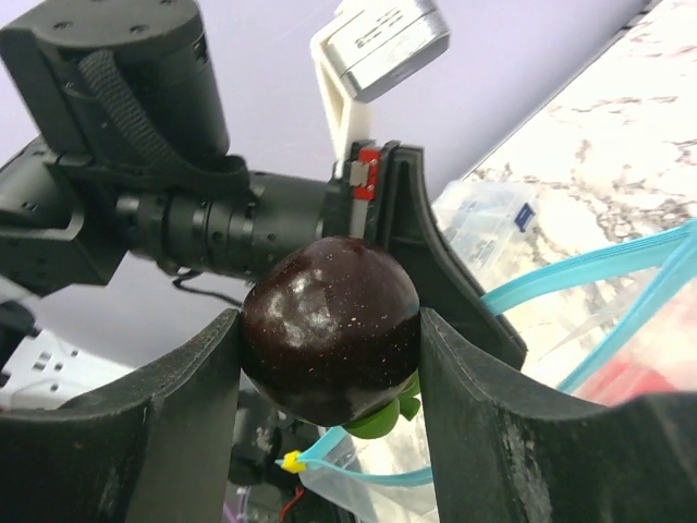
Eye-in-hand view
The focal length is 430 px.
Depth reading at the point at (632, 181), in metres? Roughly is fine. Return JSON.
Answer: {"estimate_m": 0.46}
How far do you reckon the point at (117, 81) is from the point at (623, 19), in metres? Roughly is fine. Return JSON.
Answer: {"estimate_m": 0.78}
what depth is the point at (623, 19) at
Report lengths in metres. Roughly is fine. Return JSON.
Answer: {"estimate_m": 0.66}
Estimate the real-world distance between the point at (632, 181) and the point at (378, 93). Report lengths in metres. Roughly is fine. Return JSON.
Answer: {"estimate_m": 0.42}
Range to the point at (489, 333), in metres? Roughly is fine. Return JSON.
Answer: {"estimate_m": 0.21}
